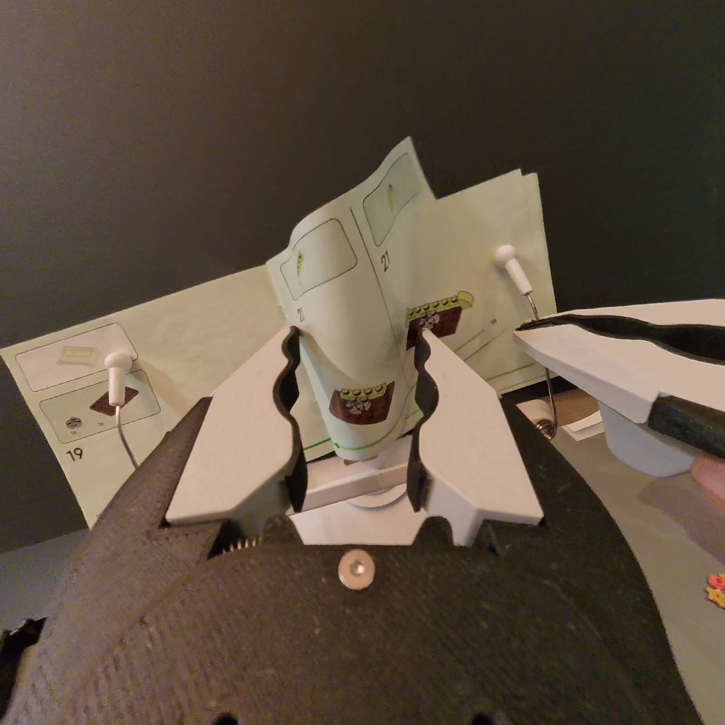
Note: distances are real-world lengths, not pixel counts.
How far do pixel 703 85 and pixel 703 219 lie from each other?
62mm

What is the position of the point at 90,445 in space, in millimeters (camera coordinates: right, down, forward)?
(-132, 40, 147)

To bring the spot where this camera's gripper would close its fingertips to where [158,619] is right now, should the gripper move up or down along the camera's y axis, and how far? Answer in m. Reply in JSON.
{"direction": "down", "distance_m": 0.052}

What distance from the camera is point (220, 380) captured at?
0.149 metres

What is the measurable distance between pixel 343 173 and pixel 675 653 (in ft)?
1.072

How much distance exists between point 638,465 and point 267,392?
0.152 metres

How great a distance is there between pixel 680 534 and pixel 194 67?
1.321 feet

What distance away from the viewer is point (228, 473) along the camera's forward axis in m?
0.070

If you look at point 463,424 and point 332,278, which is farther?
point 332,278

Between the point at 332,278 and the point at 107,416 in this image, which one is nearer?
the point at 332,278

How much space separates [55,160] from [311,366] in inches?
5.26

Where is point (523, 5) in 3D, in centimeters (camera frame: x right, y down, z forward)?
(7.0, -15.5, 13.3)

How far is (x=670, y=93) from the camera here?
0.146m

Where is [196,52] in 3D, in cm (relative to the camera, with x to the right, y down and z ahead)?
(-6.7, -12.5, 12.3)

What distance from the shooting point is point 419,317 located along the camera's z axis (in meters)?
0.150

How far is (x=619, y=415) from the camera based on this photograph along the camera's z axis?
12.2 centimetres

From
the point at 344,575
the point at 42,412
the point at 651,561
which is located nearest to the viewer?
the point at 344,575

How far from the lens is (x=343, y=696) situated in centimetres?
3.8

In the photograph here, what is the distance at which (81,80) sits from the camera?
0.394 ft

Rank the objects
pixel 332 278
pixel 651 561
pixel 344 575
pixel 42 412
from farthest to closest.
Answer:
pixel 651 561 > pixel 42 412 > pixel 332 278 > pixel 344 575

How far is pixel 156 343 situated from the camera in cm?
14.4

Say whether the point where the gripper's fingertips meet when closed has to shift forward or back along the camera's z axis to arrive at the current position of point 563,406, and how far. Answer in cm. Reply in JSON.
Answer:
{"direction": "forward", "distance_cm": 2.1}

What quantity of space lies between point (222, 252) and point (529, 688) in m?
0.161

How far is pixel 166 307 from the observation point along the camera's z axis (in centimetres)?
14.1

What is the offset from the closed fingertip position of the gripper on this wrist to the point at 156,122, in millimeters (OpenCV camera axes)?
(-86, -85, -26)

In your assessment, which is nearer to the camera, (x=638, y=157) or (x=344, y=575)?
(x=344, y=575)

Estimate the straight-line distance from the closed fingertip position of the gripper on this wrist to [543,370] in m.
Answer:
0.103
